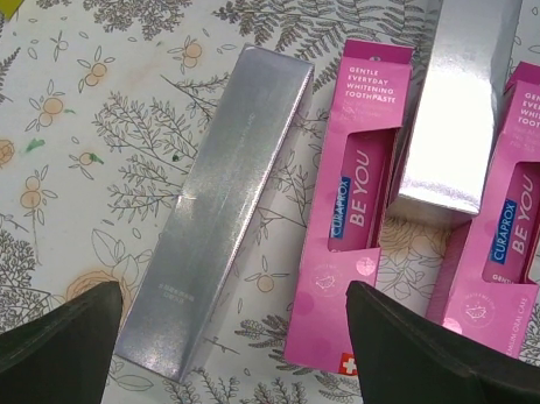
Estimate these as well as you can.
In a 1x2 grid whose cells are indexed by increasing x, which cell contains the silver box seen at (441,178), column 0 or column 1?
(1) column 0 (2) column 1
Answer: 2
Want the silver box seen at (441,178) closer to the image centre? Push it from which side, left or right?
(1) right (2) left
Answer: 1
